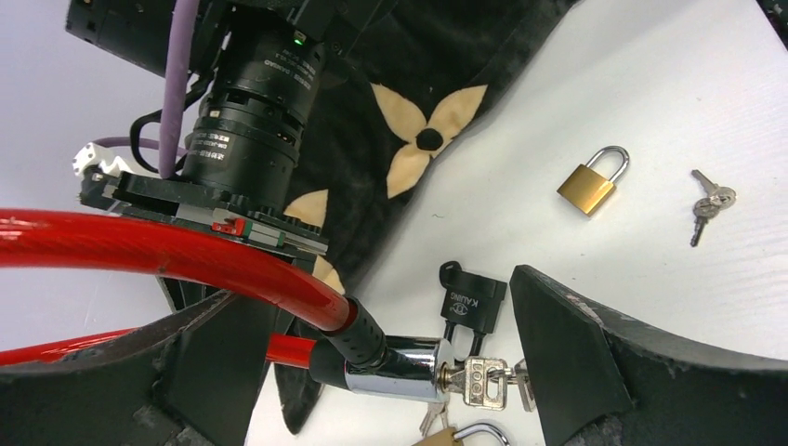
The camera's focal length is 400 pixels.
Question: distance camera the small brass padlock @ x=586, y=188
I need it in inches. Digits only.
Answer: 12.9

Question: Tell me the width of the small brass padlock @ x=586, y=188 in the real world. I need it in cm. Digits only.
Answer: 3.3

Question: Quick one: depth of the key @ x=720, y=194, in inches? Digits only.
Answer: 10.5

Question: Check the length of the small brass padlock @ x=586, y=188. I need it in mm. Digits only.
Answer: 59

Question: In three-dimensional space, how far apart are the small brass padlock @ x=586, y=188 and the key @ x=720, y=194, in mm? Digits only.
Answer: 88

